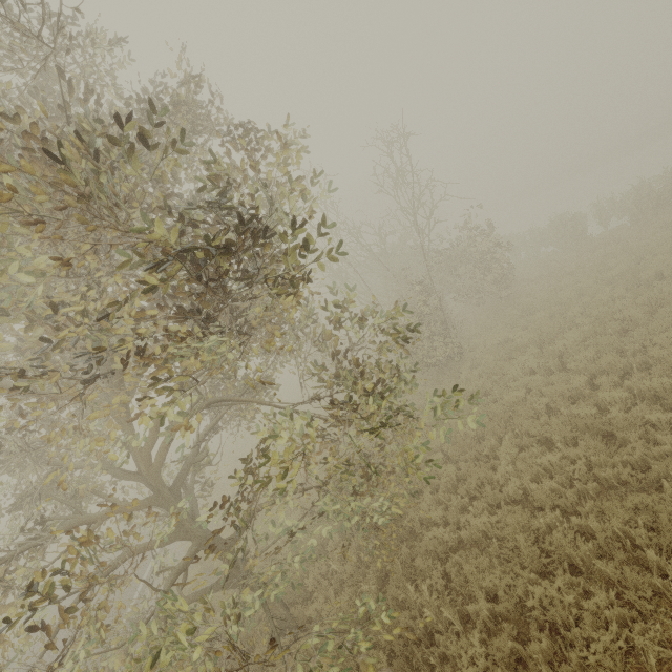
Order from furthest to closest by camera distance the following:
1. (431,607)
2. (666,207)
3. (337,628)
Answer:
1. (666,207)
2. (337,628)
3. (431,607)

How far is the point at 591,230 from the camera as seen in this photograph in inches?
896

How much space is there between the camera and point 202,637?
3418 millimetres

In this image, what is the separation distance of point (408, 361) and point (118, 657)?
35.8 feet

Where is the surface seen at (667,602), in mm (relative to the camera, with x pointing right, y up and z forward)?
(4741, -3809, 4809)

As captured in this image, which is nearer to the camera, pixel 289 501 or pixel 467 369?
pixel 289 501

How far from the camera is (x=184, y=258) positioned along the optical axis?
140 inches

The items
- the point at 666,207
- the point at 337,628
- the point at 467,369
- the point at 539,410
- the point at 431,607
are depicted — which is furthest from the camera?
the point at 666,207

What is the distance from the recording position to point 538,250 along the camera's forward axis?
2333 centimetres

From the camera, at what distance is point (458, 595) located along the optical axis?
255 inches

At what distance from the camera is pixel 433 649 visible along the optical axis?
5699 mm

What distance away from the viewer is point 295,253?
11.0 feet

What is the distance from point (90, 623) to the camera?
3658mm

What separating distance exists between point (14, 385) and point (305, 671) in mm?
7524

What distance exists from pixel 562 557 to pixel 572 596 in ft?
2.99

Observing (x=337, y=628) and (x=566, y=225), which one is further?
(x=566, y=225)

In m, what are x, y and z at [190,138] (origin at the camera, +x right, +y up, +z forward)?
(-2.59, 3.53, 5.99)

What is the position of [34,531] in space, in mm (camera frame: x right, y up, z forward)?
(-5029, -3262, 5598)

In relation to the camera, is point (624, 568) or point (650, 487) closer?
point (624, 568)

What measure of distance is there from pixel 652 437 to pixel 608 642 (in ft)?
14.5
